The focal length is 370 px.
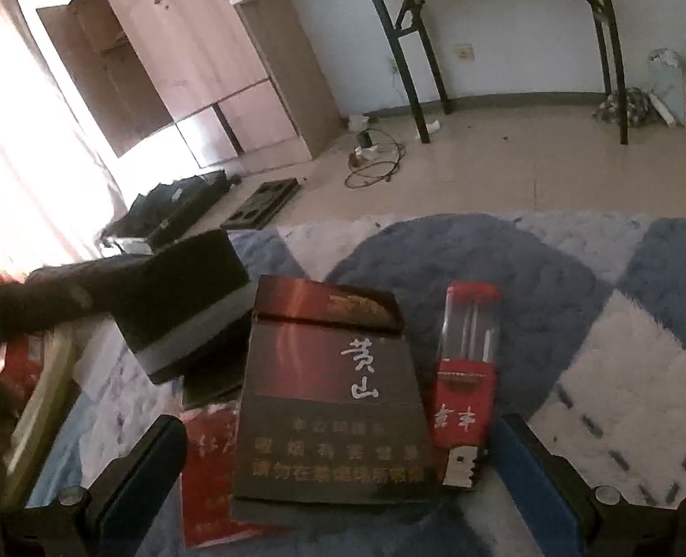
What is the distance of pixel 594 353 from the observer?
0.145 meters

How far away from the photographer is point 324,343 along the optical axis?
145 millimetres

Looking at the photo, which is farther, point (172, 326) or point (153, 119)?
point (153, 119)

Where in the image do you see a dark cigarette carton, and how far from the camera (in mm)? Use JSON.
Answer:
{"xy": [332, 399], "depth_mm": 127}

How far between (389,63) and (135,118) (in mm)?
1673

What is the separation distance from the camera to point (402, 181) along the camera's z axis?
1.457 metres

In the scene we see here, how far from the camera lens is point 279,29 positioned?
1678 millimetres

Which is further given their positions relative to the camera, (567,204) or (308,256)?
(567,204)

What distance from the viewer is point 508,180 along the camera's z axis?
123.0 cm

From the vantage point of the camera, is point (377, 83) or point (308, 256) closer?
point (308, 256)

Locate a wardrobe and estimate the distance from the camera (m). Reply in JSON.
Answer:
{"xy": [188, 50], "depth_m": 1.649}

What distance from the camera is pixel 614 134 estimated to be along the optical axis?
1242mm

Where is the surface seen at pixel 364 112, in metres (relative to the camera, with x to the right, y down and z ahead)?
(0.129, -0.996, 2.129)

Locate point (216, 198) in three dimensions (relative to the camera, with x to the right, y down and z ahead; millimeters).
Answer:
(-707, -466, 2048)

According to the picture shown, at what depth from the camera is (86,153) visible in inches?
78.84

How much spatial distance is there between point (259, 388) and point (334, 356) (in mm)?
32

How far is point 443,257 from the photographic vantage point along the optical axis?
8.90 inches

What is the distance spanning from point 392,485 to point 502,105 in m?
2.087

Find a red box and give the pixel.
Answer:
(211,477)

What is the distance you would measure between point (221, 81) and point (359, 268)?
1.953 meters
